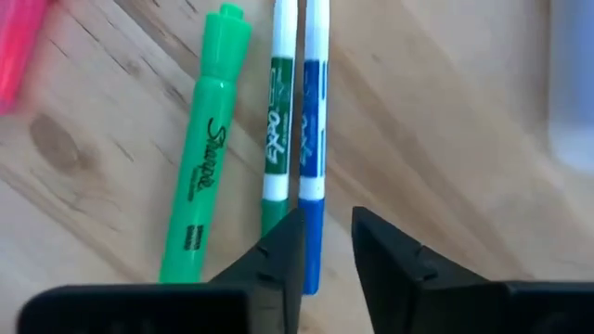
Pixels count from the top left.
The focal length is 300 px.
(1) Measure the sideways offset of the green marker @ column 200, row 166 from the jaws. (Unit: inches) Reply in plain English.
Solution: The lateral shift required before the jaws line up with the green marker @ column 200, row 166 is 2.0 inches left.
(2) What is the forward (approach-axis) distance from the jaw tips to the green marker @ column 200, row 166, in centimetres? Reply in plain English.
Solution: In the gripper's forward direction, the gap from the tips to the green marker @ column 200, row 166 measures 1.8 centimetres.
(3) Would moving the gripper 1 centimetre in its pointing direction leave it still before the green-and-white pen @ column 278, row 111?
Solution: yes
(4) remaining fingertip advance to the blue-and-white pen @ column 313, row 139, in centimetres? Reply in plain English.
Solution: The along-axis distance from the fingertips to the blue-and-white pen @ column 313, row 139 works out to 2.6 centimetres.
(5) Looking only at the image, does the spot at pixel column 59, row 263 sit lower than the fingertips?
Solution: Yes.
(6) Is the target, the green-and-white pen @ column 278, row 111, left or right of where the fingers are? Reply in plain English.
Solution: For alignment with the green-and-white pen @ column 278, row 111, the direction of travel is left.
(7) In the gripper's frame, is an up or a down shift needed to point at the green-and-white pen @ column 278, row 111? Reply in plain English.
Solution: In the tool frame, pointing straight at the green-and-white pen @ column 278, row 111 requires the gripper to move up.
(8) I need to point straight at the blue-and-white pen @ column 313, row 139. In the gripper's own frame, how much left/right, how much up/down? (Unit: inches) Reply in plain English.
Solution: To line the gripper up with the blue-and-white pen @ column 313, row 139 in its own frame, it should move 0.2 inches left and 0.9 inches up.
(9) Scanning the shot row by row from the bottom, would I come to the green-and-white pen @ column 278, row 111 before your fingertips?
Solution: No.
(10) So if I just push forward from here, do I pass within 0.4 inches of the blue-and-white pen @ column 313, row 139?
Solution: no
